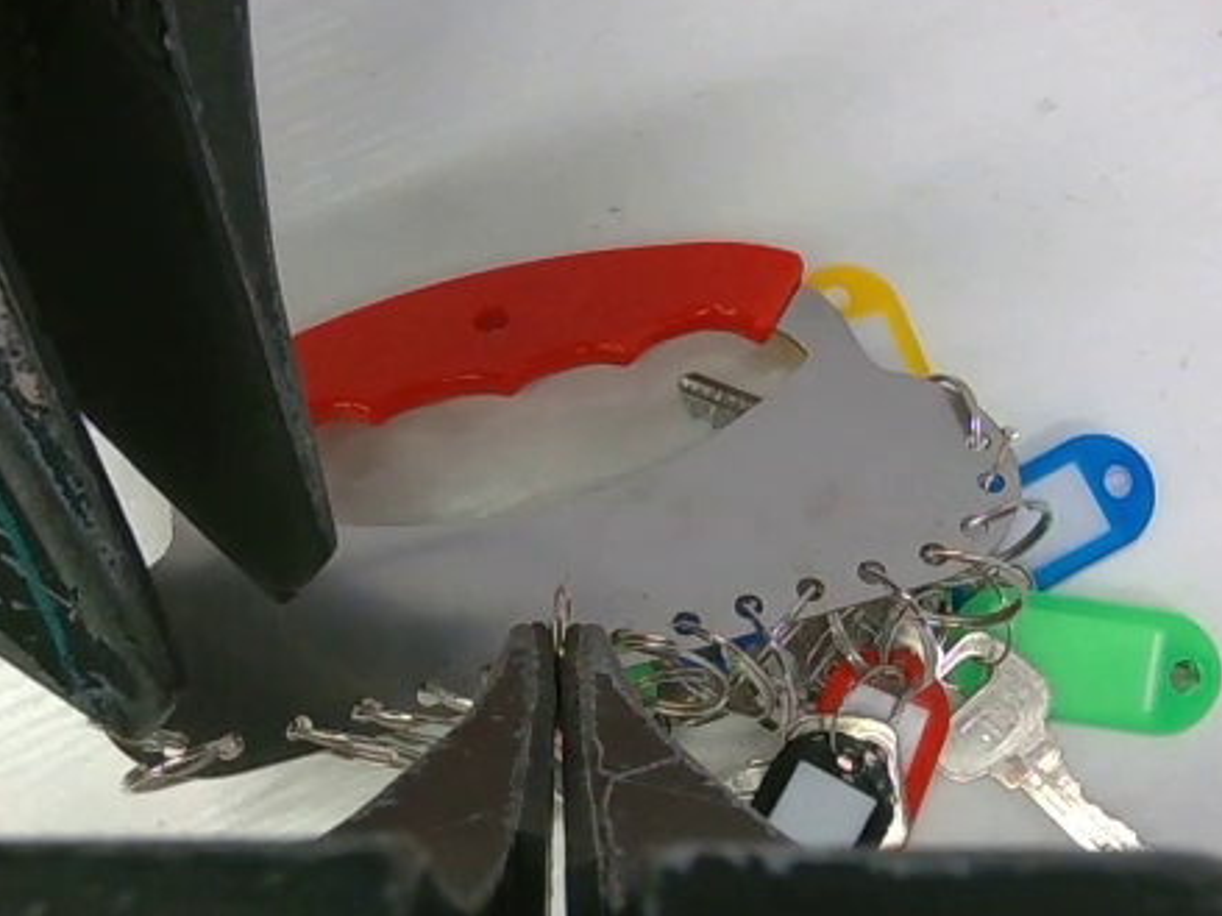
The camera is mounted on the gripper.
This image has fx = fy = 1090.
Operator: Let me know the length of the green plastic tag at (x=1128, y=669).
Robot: 3.6 centimetres
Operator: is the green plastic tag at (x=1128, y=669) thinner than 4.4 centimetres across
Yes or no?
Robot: yes
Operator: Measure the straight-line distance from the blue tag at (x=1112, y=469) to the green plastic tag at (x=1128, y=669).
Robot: 3.7 centimetres
